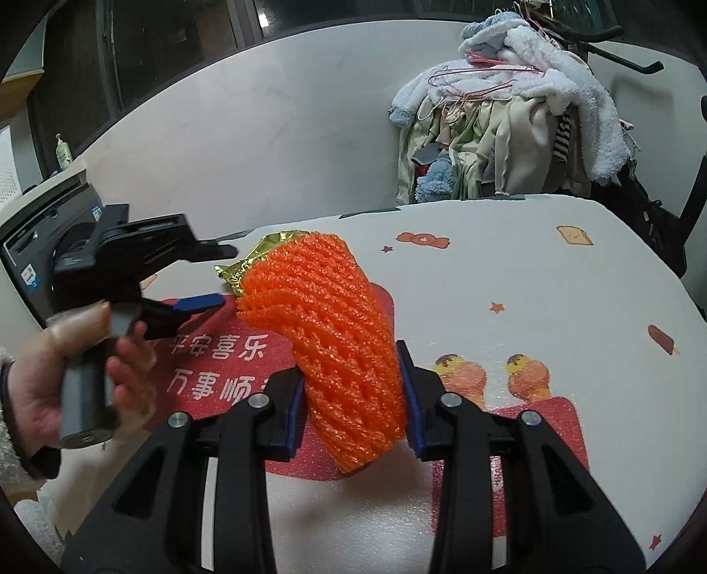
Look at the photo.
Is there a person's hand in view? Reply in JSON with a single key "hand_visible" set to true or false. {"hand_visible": true}
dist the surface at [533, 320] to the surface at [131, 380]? 12.0 inches
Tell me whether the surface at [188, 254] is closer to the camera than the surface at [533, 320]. no
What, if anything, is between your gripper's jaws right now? My gripper is holding an orange foam net sleeve.
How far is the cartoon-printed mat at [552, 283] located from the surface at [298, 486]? 10.0 inches
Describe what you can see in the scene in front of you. A white surface printed with small cartoon pictures and red patches with Chinese writing fills much of the view, with an orange foam net, with something gold and shiny at its end, held above it. On the left, a person's hand grips a dark handheld device with jaws. Behind the surface, a pile of clothes and hangers sits against a pale wall.
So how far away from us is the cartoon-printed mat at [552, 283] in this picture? 7.8 inches
